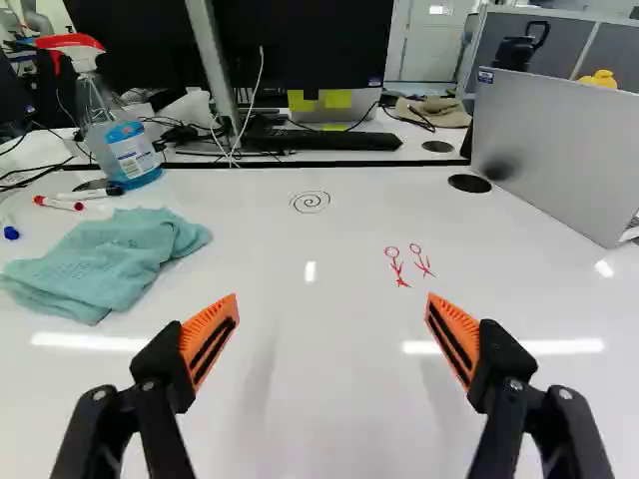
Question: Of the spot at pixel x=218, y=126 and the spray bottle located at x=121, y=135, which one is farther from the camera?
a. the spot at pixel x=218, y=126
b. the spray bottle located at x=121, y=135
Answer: a

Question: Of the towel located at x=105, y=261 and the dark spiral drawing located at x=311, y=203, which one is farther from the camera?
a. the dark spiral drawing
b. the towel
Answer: a

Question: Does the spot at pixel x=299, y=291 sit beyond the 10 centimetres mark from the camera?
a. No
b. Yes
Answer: b

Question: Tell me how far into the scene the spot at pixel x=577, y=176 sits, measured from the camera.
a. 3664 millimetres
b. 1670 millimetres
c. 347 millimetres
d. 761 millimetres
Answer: c

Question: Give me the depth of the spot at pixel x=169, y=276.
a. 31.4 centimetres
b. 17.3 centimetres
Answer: a

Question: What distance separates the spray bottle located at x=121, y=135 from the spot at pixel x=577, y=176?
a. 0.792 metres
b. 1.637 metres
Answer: a

